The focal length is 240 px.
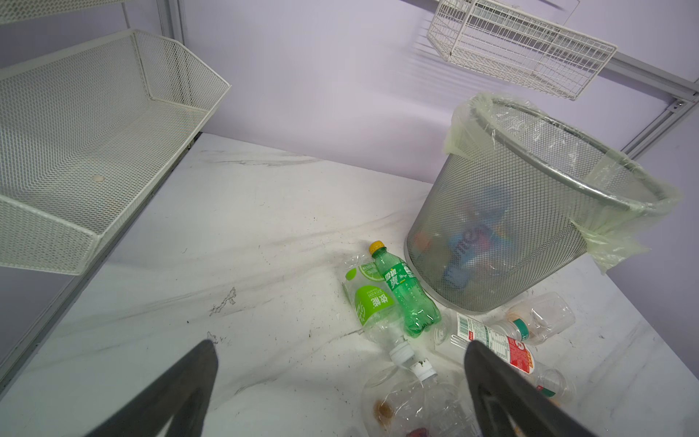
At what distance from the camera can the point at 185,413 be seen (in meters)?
0.080

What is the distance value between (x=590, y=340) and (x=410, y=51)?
0.673 metres

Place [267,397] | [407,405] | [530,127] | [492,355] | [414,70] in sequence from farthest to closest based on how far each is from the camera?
[414,70]
[530,127]
[407,405]
[267,397]
[492,355]

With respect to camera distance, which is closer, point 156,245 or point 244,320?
point 244,320

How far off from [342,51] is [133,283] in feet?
1.814

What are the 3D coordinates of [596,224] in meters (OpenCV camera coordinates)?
(0.281, 0.009, 0.273)

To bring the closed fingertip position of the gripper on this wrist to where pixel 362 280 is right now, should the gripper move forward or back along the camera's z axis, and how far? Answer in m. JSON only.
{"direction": "forward", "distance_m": 0.287}

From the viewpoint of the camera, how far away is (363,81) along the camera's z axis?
0.580 m

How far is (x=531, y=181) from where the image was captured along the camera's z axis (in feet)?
0.926

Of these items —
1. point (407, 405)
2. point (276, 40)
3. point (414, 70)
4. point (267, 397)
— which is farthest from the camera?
point (414, 70)

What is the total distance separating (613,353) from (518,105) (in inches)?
19.65

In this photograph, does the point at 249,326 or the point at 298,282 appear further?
the point at 298,282

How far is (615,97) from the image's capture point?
2.026 ft

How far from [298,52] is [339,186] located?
0.290 meters

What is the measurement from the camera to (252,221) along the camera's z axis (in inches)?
18.66

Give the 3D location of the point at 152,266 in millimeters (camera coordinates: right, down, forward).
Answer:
(-286, 72, 370)

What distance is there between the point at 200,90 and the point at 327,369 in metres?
0.451

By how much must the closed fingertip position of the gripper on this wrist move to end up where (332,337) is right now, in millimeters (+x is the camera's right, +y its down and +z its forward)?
(-15, 119, 272)

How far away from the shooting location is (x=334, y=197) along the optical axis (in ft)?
1.916

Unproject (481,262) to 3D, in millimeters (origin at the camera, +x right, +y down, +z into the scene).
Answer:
(214, 68, 380)

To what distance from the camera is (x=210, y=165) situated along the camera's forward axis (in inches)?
21.63

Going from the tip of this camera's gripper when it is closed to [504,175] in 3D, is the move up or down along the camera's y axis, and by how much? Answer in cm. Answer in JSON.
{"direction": "up", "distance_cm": 9.6}

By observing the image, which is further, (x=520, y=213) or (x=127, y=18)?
(x=127, y=18)

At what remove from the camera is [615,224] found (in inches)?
10.55

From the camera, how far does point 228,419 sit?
27.8cm

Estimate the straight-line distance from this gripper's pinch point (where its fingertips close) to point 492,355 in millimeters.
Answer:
52

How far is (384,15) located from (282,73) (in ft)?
0.802
